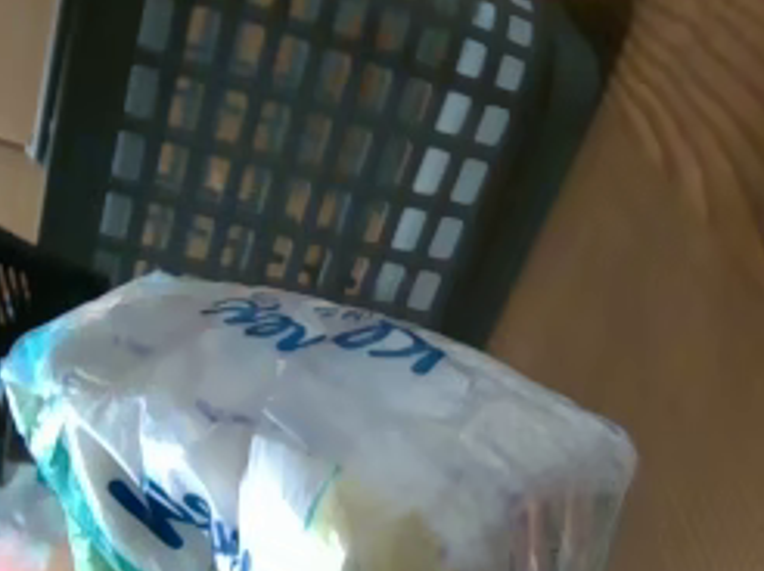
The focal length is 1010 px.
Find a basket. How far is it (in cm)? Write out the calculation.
Location: (296, 100)
Edge pixels: (54, 52), (547, 137)
Size in pixels = √((547 − 54)² + (137 − 52)²) = 500 px
Actual size ≈ 26.1 cm
Distance from the camera = focal length × actual size / size in pixels = 1010 × 26.1 / 500 = 52.7 cm
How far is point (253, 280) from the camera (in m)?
0.589
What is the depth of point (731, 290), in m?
0.361
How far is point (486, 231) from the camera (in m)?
0.584
